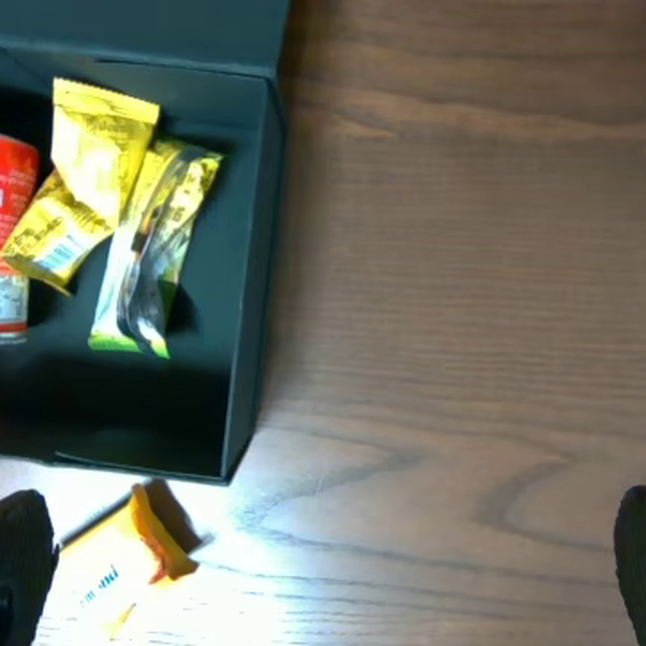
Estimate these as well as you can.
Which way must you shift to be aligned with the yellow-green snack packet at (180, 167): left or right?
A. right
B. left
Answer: B
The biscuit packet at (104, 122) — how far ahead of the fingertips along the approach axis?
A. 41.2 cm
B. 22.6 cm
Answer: B
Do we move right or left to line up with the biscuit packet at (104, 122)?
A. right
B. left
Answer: B
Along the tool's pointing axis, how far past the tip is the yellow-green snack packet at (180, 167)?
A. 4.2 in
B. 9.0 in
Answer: B
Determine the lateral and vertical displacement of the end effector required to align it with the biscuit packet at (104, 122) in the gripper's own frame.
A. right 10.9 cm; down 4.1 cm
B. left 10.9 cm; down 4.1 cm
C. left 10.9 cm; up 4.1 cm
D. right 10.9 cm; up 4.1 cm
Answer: C
